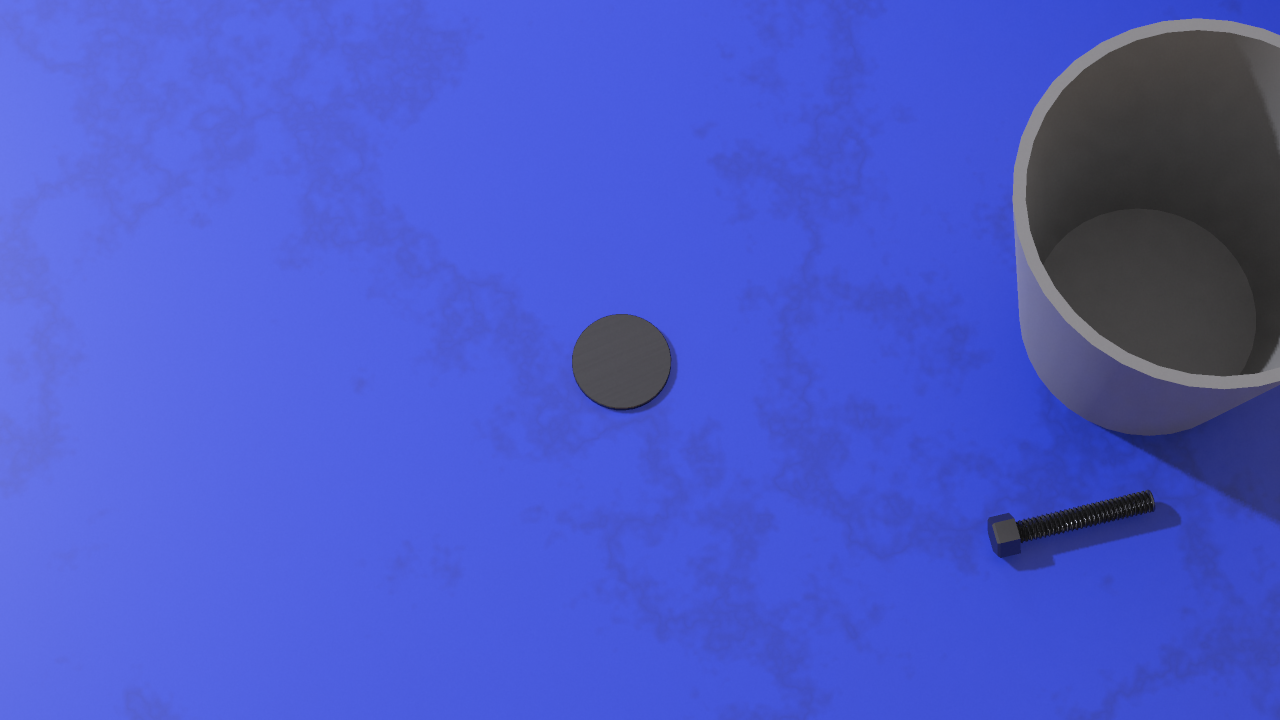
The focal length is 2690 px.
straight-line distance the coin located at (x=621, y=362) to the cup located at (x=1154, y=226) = 14.4 cm.
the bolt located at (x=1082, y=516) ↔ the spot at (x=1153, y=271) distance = 7.0 cm.
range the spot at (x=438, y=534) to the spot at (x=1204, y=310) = 20.5 cm.
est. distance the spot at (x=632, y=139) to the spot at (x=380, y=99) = 6.8 cm.
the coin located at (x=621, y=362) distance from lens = 69.1 cm.
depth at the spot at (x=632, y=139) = 71.1 cm.
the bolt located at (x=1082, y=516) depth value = 67.4 cm.
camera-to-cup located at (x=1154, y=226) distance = 70.1 cm.
